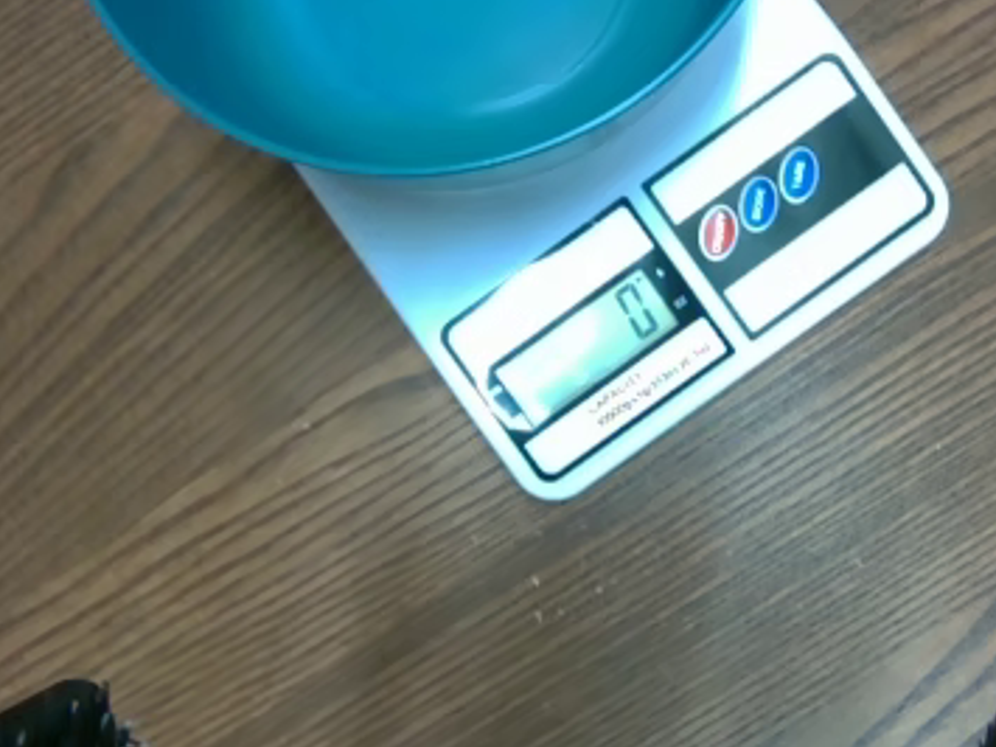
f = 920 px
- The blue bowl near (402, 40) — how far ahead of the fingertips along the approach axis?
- About 8.4 in, forward only.
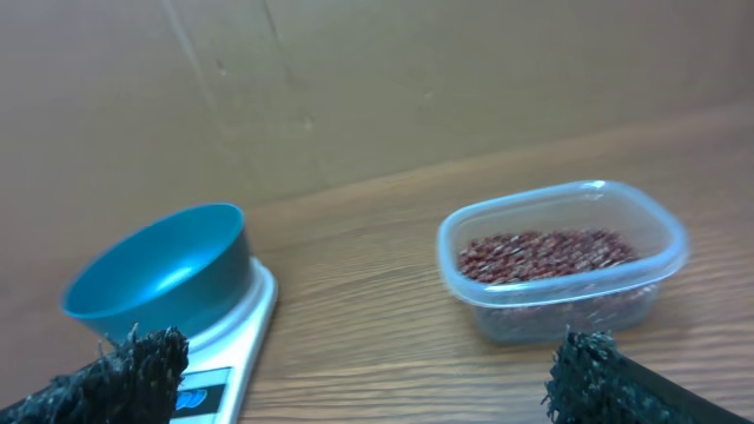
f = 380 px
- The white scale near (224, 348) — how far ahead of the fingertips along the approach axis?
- About 7.2 in, forward only.
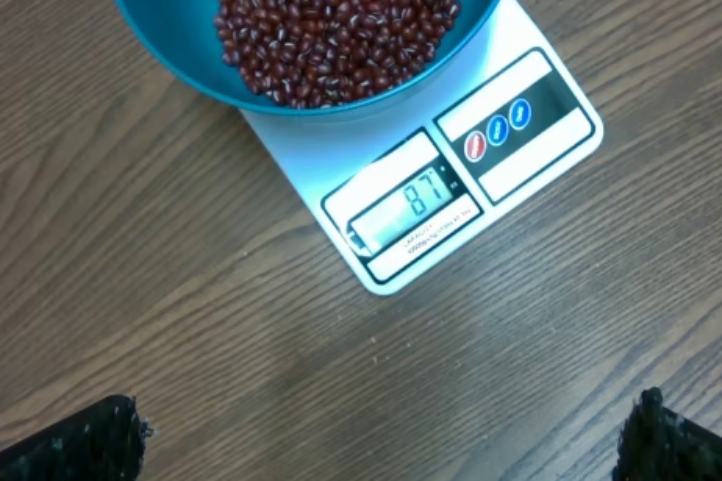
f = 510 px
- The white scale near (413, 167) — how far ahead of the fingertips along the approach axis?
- About 7.4 in, forward only.
